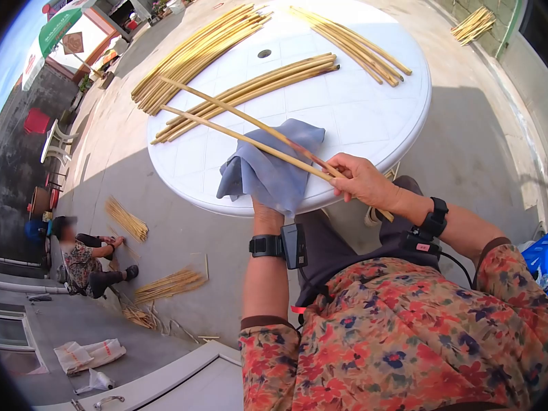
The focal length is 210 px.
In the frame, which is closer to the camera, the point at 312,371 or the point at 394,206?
the point at 312,371

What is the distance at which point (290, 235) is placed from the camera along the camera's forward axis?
32.5 cm

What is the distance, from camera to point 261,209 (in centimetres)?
35.5

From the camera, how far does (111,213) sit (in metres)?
1.70

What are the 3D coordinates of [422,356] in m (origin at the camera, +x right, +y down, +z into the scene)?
(0.134, 0.140, 0.119)

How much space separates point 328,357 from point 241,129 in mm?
462

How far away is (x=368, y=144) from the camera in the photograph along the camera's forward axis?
0.36 metres

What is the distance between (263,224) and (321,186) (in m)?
0.12

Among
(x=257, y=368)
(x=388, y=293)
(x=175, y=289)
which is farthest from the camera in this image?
(x=175, y=289)

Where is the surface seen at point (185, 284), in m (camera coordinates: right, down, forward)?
(-0.599, 0.533, 1.263)

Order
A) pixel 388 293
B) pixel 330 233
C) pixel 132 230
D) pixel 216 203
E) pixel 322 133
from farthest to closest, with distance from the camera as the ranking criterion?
pixel 132 230, pixel 330 233, pixel 216 203, pixel 322 133, pixel 388 293

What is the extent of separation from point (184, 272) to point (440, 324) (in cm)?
142.5

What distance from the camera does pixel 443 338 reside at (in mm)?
124

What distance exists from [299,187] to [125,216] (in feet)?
6.13

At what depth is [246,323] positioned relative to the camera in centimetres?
29.7

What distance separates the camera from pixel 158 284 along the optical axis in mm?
1373

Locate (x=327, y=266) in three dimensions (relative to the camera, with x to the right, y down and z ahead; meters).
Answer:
(0.140, 0.162, 0.527)

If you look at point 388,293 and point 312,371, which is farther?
point 388,293

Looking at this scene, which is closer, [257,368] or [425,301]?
[425,301]

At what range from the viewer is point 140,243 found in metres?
1.49

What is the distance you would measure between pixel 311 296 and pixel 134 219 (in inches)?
66.56

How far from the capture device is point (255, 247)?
34.1cm

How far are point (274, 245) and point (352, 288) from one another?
15.1 centimetres
